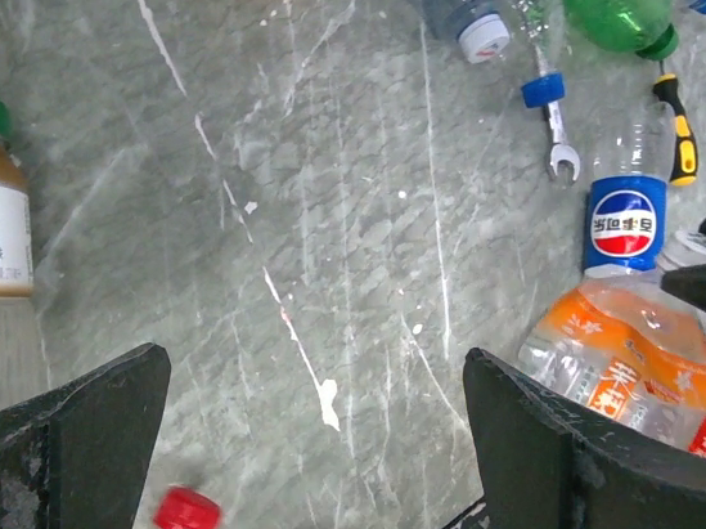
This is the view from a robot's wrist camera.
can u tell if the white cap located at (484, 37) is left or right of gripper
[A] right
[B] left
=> [A]
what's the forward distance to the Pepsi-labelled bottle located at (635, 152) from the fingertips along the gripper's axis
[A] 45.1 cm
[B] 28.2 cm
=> [B]
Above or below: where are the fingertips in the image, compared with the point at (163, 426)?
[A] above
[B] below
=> [A]
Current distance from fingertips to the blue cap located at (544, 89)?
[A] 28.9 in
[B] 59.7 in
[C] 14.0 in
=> [C]
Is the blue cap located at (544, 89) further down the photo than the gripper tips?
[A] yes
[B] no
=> [B]
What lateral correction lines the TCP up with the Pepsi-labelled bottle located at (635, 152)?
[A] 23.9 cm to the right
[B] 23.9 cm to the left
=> [A]
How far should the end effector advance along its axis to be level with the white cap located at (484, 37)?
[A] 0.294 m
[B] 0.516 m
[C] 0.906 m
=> [A]
